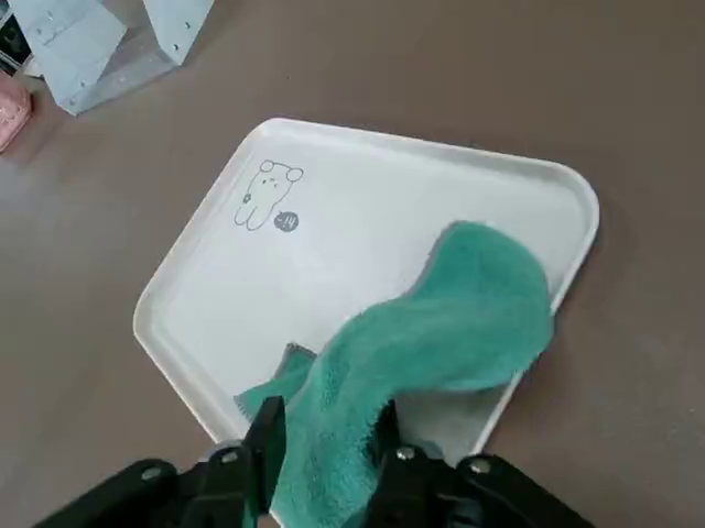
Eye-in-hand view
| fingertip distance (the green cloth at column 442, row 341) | 49 mm |
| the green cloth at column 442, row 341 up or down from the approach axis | up |
